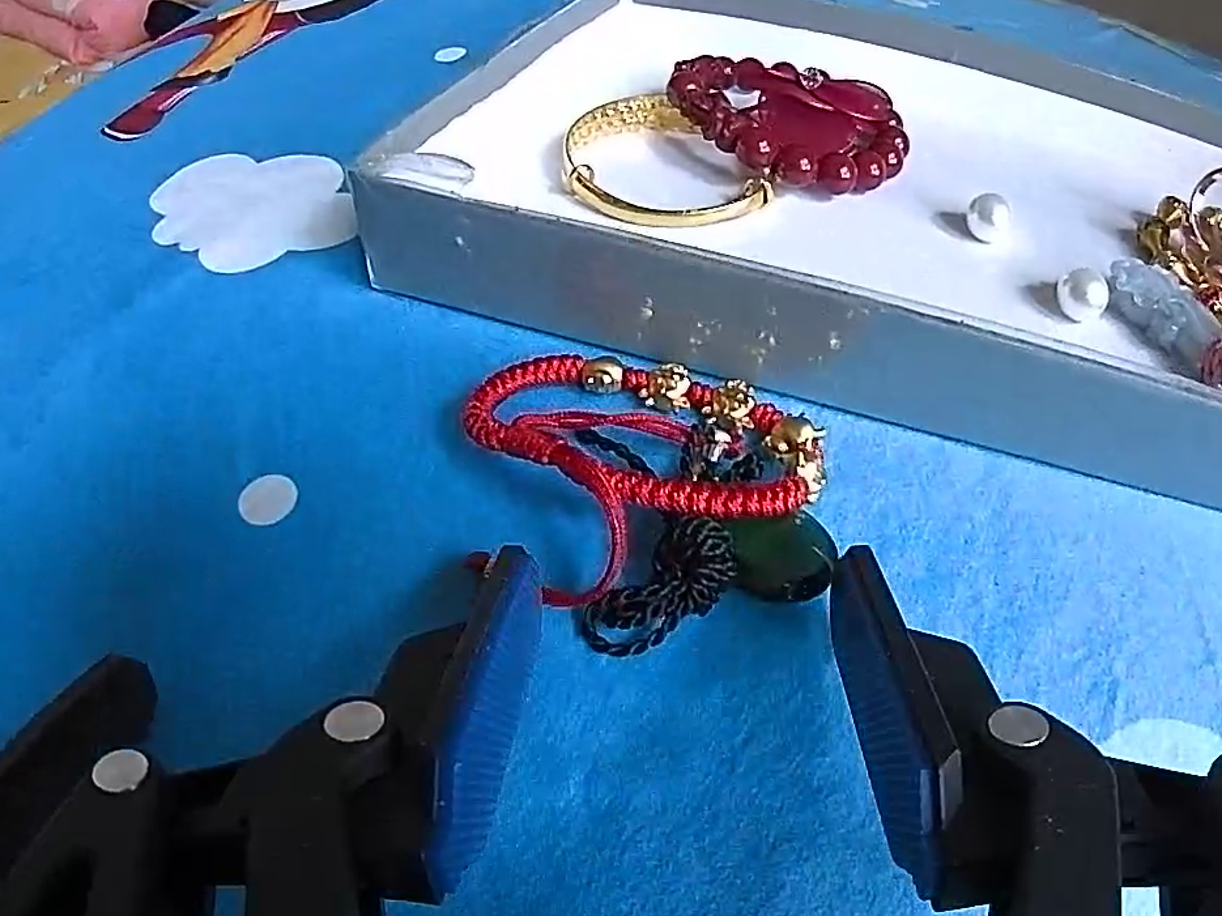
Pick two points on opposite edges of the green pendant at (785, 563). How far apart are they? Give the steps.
Real span: about 1.4 cm
Endpoints: (780, 518), (790, 601)
Span in the image = sqrt((790 - 780)^2 + (601 - 518)^2) = 84 px
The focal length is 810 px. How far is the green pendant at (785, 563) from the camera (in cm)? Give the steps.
Depth = focal length * real span / span in the image = 810 * 1.4 / 84 = 13.5 cm
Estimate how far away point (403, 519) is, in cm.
14.0
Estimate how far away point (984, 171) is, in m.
0.24
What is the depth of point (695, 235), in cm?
20.5
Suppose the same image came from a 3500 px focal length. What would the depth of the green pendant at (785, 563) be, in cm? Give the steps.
Depth = focal length * real span / span in the image = 3500 * 1.4 / 84 = 58.3 cm
